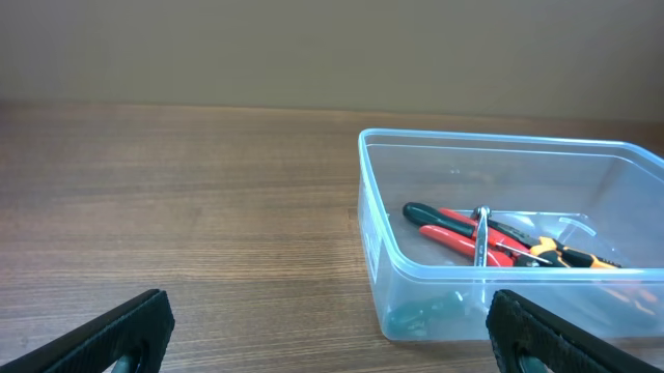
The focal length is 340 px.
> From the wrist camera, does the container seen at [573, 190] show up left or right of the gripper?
right
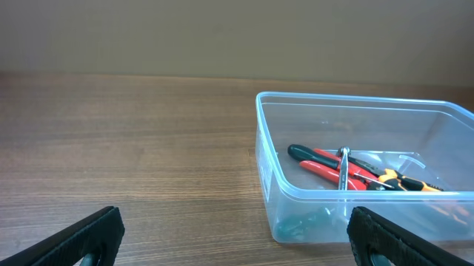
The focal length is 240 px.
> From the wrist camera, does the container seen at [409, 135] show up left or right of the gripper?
right
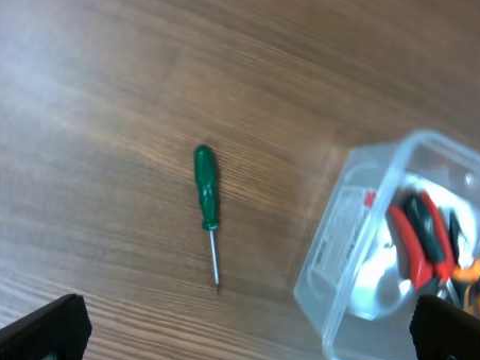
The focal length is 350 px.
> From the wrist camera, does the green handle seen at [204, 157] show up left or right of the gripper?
left
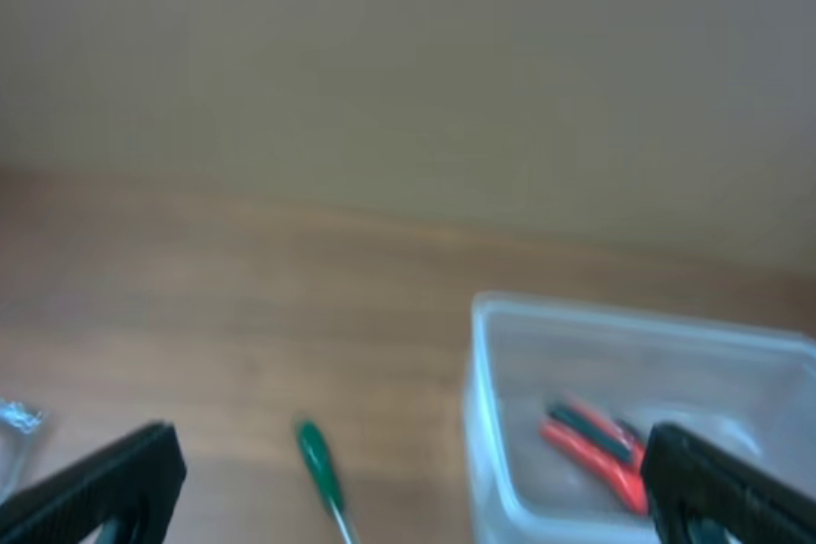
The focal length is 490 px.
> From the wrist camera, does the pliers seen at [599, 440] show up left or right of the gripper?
right
